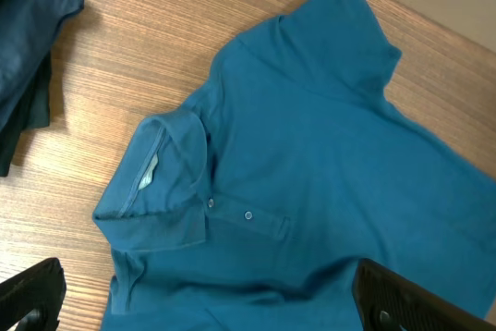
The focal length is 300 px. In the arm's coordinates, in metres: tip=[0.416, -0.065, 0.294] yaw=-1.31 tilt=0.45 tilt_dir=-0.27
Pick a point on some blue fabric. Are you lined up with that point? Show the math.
Blue fabric: pixel (338, 188)
Spot straight below the gripper: (154, 176)
Gap right in the picture ≈ 0.279 m
Gap up in the picture ≈ -0.022 m
Picture right, in the arm's axes = (cos(yaw), sin(yaw)) = (cos(-1.31), sin(-1.31)) = (0.258, -0.966)
Picture up, in the arm's axes = (-sin(yaw), cos(yaw)) = (0.966, 0.258)
Move = gap right * picture right + gap up * picture up = 0.279 * (0.258, -0.966) + (-0.022) * (0.966, 0.258) = (0.051, -0.275) m
Target = tip + move = (0.416, -0.065) + (0.051, -0.275) = (0.467, -0.340) m
Distance to move = sqrt(0.051^2 + (-0.275)^2) = 0.280 m
Lined up (within 0.02 m)? 0.280 >= 0.02, so no
